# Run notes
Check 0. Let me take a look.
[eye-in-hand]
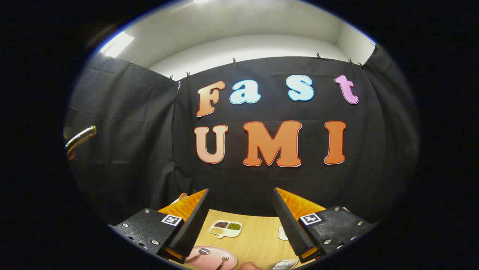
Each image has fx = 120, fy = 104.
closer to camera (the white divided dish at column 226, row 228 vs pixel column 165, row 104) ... The white divided dish at column 226, row 228
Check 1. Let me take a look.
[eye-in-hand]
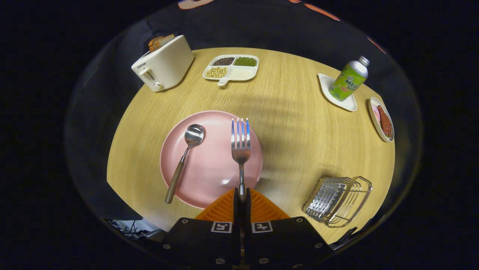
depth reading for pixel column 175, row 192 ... 19.5 centimetres
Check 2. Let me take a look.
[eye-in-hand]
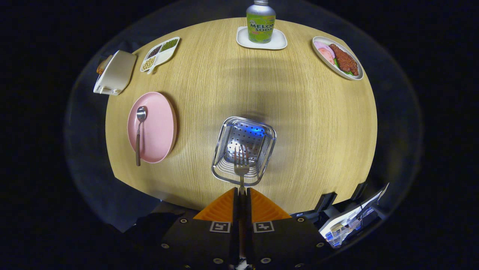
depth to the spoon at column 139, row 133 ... 27.1 centimetres
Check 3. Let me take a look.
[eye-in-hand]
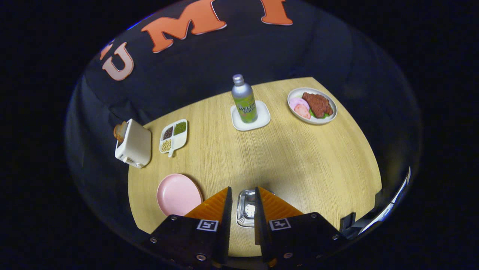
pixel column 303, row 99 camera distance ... 40.8 centimetres
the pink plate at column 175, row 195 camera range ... 33.9 centimetres
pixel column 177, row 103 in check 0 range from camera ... 100.8 centimetres
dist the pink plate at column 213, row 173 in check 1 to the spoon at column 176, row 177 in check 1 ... 7.3 centimetres
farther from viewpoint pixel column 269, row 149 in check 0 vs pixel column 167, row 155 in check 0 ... Pixel column 167, row 155 in check 0
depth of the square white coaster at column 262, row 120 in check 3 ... 42.4 centimetres
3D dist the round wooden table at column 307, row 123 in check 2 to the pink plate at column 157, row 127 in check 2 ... 37.8 centimetres
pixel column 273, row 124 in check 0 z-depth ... 74.1 centimetres
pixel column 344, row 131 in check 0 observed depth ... 58.1 centimetres
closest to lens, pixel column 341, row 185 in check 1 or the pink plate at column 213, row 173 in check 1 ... Pixel column 341, row 185 in check 1
